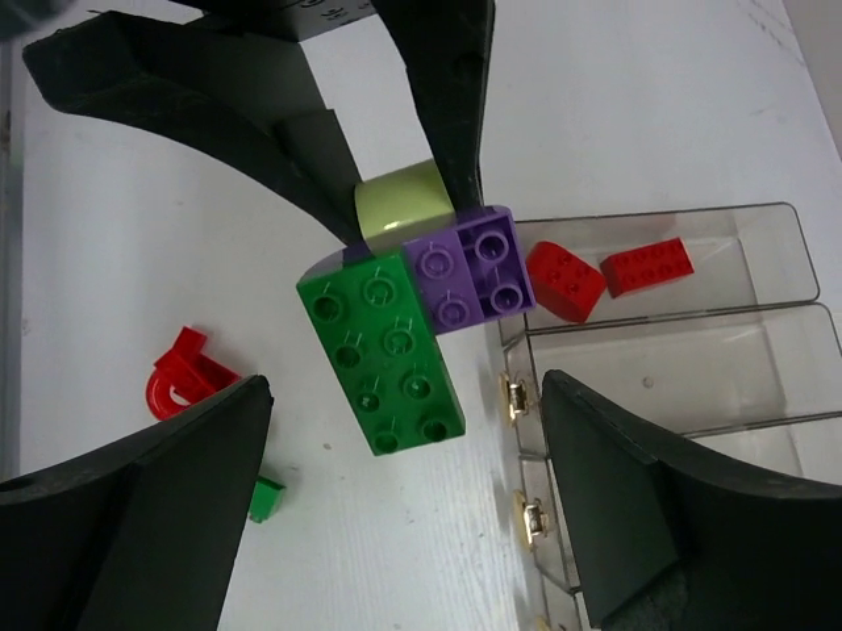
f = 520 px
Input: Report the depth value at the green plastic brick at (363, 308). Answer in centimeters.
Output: 14.9
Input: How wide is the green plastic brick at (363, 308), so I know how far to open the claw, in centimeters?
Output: 3.2
